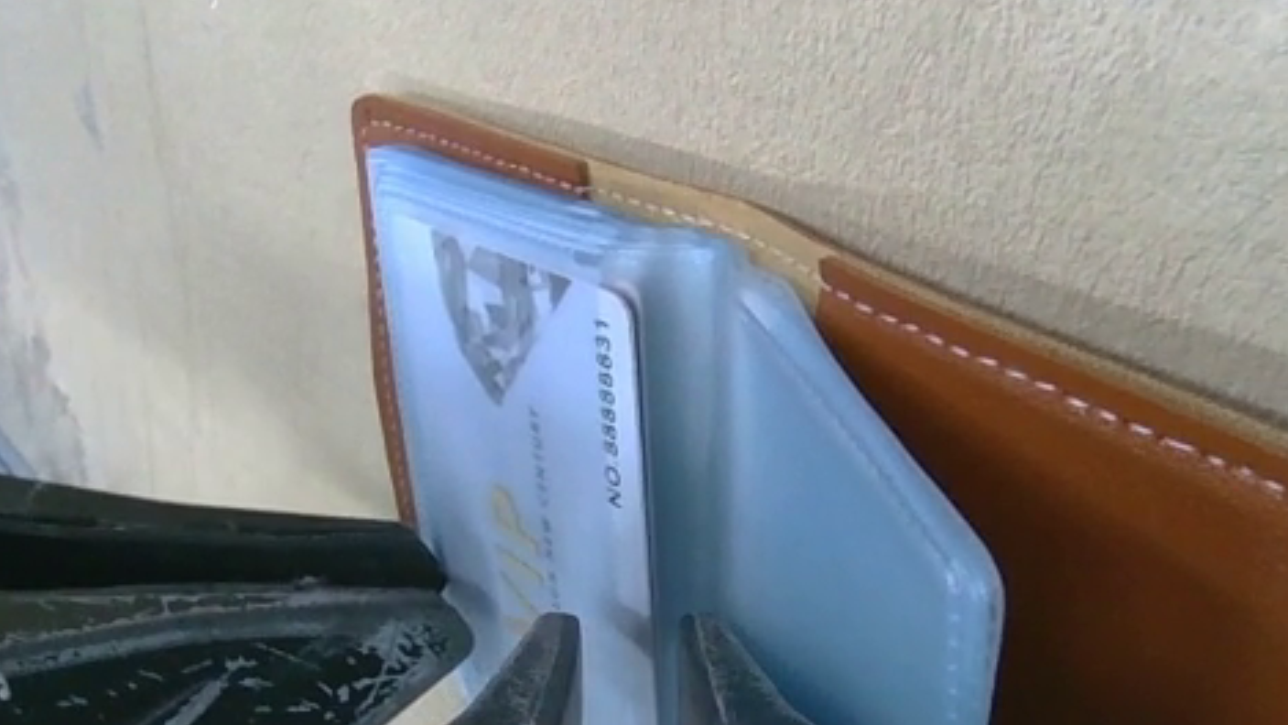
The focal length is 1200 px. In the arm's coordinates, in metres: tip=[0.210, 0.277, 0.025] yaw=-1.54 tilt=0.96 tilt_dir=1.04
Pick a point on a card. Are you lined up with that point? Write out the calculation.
Card: at (539, 462)
Spot straight below the gripper: (636, 629)
Gap right in the image ≈ -0.016 m
Gap up in the image ≈ 0.018 m
Image right, in the arm's axes = (cos(yaw), sin(yaw)) = (cos(-1.54), sin(-1.54)) = (0.031, -1.000)
Image up, in the arm's axes = (-sin(yaw), cos(yaw)) = (1.000, 0.031)
Move = gap right · image right + gap up · image up = -0.016 · (0.031, -1.000) + 0.018 · (1.000, 0.031) = (0.018, 0.017) m
New position = tip + move = (0.210, 0.277) + (0.018, 0.017) = (0.228, 0.294) m
Distance to move = √(0.018² + 0.017²) = 0.025 m
Lined up (within 0.02 m)? 0.025 ≥ 0.02, so no
